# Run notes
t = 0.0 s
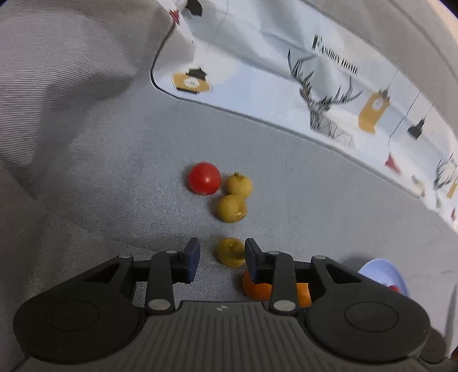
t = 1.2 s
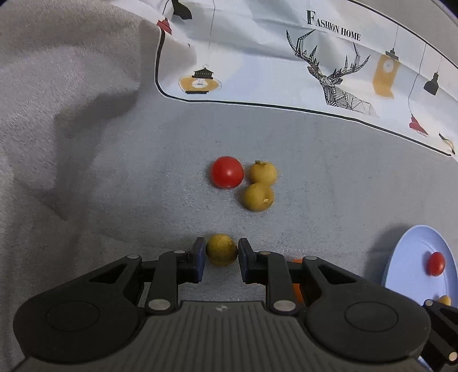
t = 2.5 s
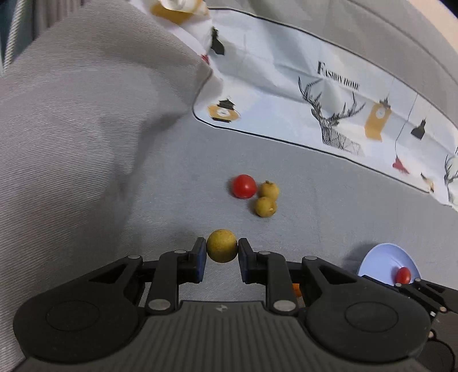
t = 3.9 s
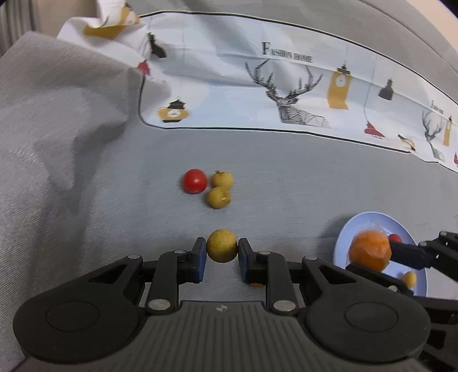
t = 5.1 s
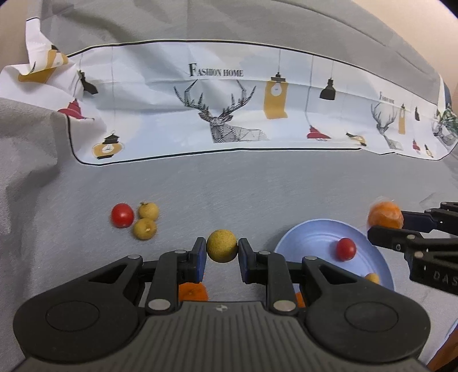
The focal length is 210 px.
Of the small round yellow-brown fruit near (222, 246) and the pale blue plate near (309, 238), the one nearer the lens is the small round yellow-brown fruit.
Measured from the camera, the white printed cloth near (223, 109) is 47 cm away.
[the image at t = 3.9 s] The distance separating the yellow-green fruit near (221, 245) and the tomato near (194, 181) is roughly 14 cm.
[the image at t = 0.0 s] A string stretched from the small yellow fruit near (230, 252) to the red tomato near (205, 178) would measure 7 cm.
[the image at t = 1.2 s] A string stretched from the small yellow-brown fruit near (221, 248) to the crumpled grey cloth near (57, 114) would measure 14 cm.
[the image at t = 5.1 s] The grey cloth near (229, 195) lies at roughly 32 cm from the camera.
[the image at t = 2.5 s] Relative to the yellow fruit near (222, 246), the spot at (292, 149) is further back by 22 cm.
